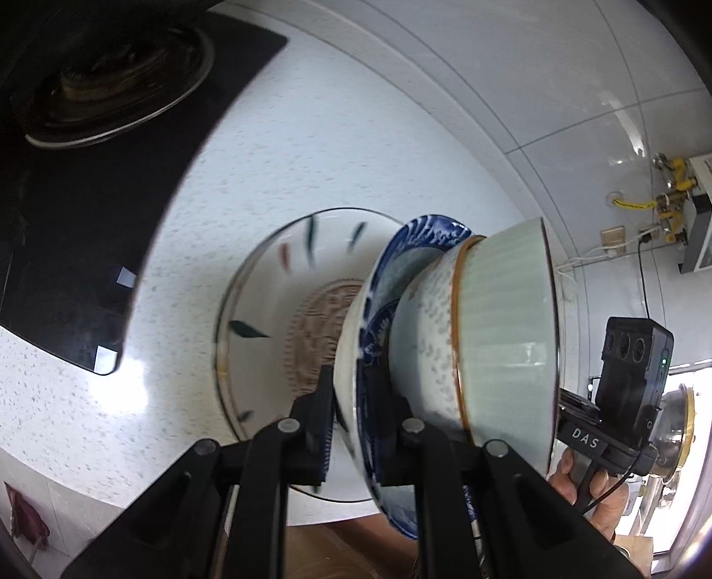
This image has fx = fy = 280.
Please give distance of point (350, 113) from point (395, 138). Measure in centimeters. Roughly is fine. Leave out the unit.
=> 6
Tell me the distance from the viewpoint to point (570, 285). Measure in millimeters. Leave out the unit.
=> 708
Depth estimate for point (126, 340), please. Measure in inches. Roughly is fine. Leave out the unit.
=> 4
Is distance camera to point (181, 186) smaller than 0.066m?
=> Nope
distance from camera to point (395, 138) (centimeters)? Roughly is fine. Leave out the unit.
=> 27
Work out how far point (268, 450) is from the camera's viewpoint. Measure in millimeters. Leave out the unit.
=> 65
